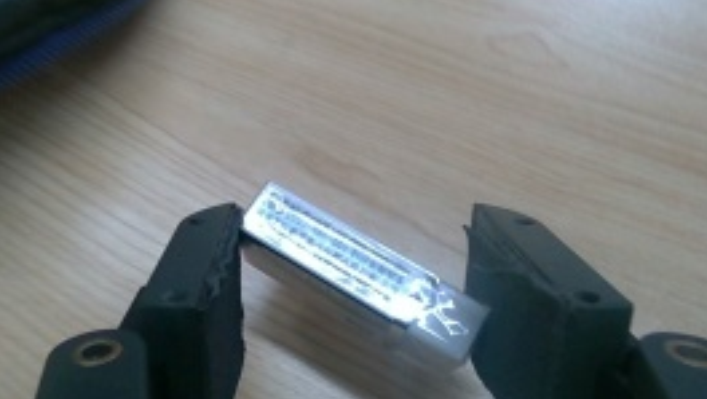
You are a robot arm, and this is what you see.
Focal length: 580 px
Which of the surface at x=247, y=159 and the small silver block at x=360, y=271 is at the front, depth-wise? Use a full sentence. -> Depth-wise, of the surface at x=247, y=159 and the small silver block at x=360, y=271, the nearer is the small silver block at x=360, y=271.
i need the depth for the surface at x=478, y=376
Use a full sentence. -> The surface at x=478, y=376 sits 0.115 m from the camera.
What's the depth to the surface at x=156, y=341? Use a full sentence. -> From where the picture was taken, the surface at x=156, y=341 is about 0.068 m away.
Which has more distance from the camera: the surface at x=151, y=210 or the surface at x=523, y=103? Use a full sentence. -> Measured from the camera, the farther of the surface at x=523, y=103 and the surface at x=151, y=210 is the surface at x=523, y=103.
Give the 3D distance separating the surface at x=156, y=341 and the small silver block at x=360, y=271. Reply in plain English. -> Straight-line distance, the surface at x=156, y=341 to the small silver block at x=360, y=271: 0.035 m.
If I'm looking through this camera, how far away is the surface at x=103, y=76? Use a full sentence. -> In this image, the depth of the surface at x=103, y=76 is roughly 0.150 m.
